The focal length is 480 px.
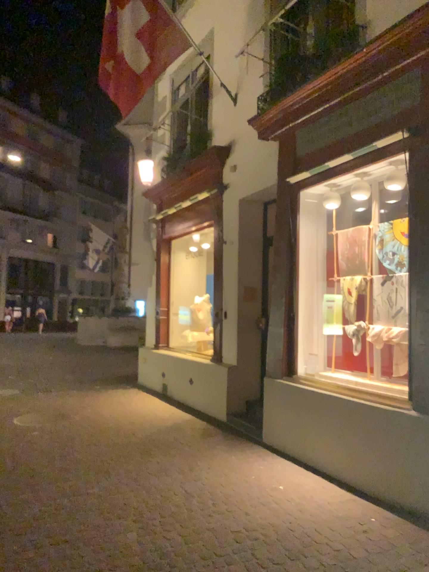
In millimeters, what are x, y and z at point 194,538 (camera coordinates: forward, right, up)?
(3078, -123, -1658)

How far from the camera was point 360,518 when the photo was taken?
10.9 ft

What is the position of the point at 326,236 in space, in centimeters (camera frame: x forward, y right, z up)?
(497, 117, 44)

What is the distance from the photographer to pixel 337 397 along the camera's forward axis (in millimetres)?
4125

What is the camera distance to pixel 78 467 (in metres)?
4.37

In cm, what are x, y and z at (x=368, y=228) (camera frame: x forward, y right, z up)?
(444, 143, 48)

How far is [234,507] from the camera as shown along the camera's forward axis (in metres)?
3.52

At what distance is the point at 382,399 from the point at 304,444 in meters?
1.03

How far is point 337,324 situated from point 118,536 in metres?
2.82

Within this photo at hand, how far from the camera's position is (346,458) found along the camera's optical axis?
399 centimetres

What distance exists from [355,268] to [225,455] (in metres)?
2.19

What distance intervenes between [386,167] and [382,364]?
172 cm

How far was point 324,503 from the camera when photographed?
11.8ft

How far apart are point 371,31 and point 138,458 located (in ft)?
14.7

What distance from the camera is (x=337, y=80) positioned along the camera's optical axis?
4355 mm

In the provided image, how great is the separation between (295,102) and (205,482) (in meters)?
3.76

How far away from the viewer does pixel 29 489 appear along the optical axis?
3.91 metres

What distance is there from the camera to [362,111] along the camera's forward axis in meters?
4.27
